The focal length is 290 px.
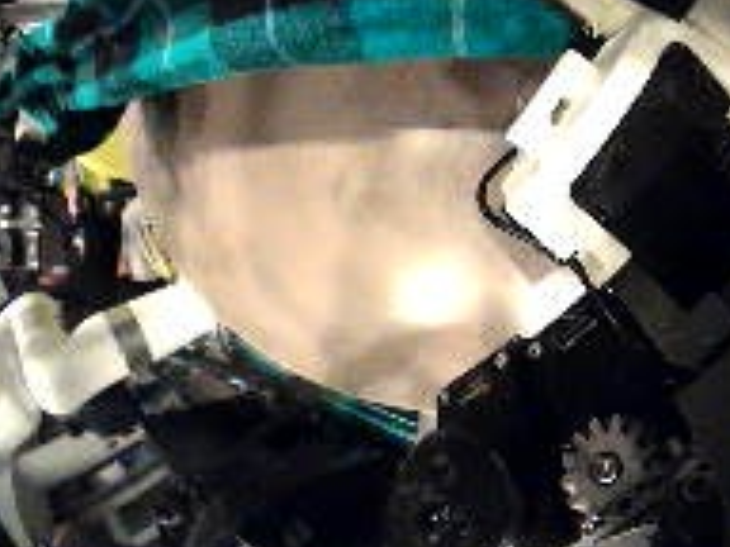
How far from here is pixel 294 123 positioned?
15.6cm

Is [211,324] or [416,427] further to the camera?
[211,324]

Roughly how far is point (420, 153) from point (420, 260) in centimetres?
5.4

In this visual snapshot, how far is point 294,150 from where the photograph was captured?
0.537 ft

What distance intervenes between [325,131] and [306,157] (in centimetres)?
2.2

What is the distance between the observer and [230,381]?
52.1 centimetres

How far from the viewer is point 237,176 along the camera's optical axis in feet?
0.670

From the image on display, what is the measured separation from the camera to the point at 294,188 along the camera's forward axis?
17.5 centimetres

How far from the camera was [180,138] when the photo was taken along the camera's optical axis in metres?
0.240

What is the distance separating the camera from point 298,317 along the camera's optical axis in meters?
0.225

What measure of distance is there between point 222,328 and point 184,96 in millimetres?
353

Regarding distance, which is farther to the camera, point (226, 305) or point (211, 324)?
point (211, 324)

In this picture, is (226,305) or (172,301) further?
(172,301)

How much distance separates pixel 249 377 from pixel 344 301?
392mm

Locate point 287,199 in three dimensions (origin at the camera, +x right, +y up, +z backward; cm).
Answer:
(-5.2, 4.6, -18.3)

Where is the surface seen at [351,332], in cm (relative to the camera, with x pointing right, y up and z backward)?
(-0.9, -4.0, -19.8)

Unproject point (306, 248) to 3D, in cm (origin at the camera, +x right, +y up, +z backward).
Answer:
(-3.9, 1.5, -19.0)

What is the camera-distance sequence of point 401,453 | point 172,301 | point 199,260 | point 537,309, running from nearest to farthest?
1. point 537,309
2. point 199,260
3. point 401,453
4. point 172,301

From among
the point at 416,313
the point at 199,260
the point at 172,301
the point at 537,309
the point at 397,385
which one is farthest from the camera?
the point at 172,301

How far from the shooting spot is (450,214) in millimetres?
128

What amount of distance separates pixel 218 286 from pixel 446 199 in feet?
0.822

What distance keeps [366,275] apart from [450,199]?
0.225 ft

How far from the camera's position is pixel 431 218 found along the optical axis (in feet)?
0.440
